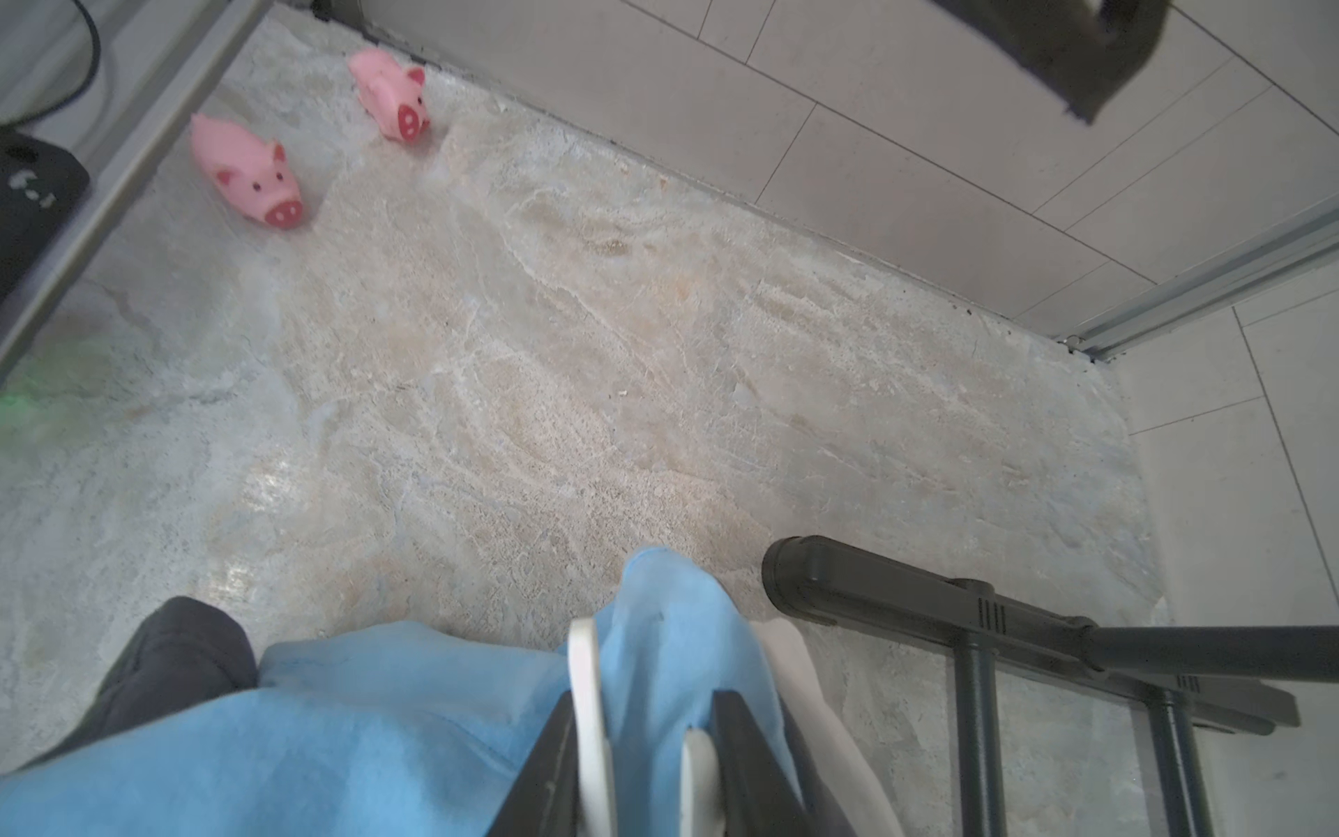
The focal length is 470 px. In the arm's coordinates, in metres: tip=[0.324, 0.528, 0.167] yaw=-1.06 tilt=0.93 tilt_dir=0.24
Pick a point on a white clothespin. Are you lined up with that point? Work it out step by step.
White clothespin: pixel (591, 695)
Where the gripper would land if it went straight down: (652, 712)
Offset right in the image ≈ -0.016 m
Offset up in the image ≈ 0.003 m
Image right, in the arm's axes = (cos(yaw), sin(yaw)) = (cos(-1.06), sin(-1.06)) = (0.489, -0.872)
Image up, in the arm's axes = (-sin(yaw), cos(yaw)) = (0.872, 0.489)
Move = offset right * image right + offset up * image up = -0.016 * (0.489, -0.872) + 0.003 * (0.872, 0.489) = (-0.005, 0.015) m
Target = tip + move = (0.324, 0.528) + (-0.005, 0.015) = (0.319, 0.543) m
Length of the move = sqrt((-0.005)^2 + 0.015^2) = 0.016 m
Lined up (within 0.02 m)? 0.016 < 0.02, so yes
